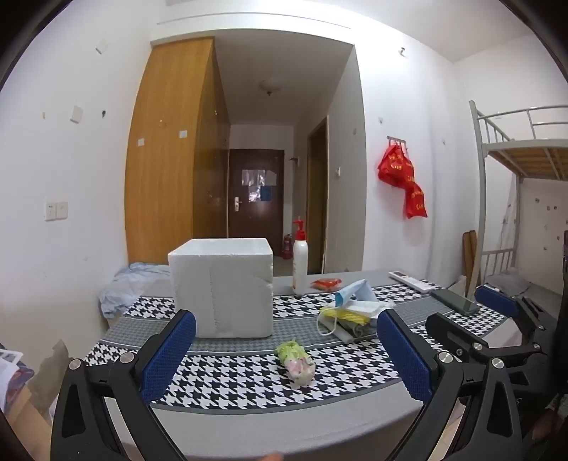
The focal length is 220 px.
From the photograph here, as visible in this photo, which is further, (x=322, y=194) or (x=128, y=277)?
(x=322, y=194)

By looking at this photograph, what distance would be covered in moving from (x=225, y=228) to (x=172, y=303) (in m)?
3.268

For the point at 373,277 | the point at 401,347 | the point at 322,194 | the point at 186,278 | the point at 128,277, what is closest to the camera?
the point at 401,347

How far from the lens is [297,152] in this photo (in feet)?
11.838

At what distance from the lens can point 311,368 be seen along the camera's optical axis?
26.9 cm

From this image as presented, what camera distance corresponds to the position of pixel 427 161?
1.579 meters

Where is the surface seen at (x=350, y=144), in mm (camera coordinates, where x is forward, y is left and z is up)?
(1714, -572, 897)

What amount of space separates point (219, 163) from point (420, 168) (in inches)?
93.67

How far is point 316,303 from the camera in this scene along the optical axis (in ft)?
1.757

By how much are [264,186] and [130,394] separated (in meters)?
4.108

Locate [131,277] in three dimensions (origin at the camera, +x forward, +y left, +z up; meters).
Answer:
(1.245, 1.073, -0.212)

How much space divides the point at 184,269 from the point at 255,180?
3.823 metres

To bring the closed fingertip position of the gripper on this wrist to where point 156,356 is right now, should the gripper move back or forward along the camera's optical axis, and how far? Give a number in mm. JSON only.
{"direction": "back", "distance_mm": 63}

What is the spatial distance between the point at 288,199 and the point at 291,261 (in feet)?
3.830

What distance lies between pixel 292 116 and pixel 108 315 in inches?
147.08

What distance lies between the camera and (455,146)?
1.613 meters

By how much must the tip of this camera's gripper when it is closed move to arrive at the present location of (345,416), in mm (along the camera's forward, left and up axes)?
(69, -74, -172)

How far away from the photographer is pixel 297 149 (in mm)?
3609

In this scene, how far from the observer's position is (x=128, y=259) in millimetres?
1417

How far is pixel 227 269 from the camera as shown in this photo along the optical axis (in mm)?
345

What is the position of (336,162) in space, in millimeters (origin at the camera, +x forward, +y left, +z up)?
(2056, -514, 853)

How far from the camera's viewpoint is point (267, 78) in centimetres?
205.8

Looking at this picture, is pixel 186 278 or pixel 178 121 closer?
pixel 186 278

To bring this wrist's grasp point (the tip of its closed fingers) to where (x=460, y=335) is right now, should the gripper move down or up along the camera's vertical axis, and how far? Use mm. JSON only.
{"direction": "down", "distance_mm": 23}

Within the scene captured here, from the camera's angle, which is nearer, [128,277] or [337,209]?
[128,277]

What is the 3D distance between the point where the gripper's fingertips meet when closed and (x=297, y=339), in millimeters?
285

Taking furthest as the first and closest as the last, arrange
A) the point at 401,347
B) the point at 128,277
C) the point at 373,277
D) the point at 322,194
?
the point at 322,194 > the point at 128,277 > the point at 373,277 > the point at 401,347
